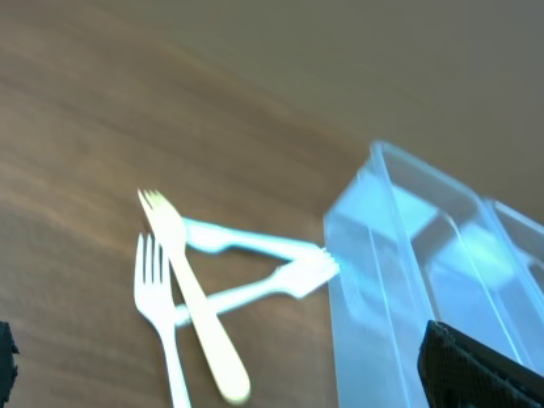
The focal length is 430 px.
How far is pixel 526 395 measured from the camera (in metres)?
0.069

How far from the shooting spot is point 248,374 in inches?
11.05

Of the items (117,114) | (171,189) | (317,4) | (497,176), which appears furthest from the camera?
(497,176)

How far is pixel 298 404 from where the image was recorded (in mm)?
287

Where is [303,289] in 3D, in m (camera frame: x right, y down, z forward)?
(0.025, 0.070, 0.361)

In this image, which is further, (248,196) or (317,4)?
(317,4)

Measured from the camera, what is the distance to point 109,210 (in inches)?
12.23

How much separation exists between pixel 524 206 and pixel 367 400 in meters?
0.577

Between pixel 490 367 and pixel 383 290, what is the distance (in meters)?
0.243

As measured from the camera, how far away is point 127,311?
0.861 ft

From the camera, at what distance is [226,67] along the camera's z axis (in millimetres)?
579

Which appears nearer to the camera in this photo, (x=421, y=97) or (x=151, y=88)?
(x=151, y=88)

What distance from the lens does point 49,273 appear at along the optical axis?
249mm

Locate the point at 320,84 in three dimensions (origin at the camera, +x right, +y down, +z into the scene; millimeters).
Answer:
(65, -165, 596)

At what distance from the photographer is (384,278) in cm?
32.0

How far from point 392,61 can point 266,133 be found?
19.5cm

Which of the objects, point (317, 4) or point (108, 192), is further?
point (317, 4)

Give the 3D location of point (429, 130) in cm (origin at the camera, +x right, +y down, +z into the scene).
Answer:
(22.4, -10.6, 64.2)

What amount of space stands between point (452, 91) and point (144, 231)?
475 mm

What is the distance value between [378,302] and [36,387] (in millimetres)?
225

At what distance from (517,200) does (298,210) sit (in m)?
0.450

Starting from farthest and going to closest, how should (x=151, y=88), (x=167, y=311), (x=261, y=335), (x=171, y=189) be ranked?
(x=151, y=88)
(x=171, y=189)
(x=261, y=335)
(x=167, y=311)

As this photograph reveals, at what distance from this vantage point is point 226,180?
0.420 m
